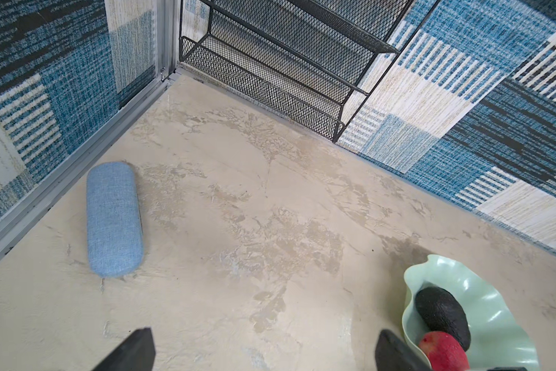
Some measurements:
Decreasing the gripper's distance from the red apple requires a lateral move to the right.
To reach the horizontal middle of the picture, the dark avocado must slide left.
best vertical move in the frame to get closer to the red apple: down
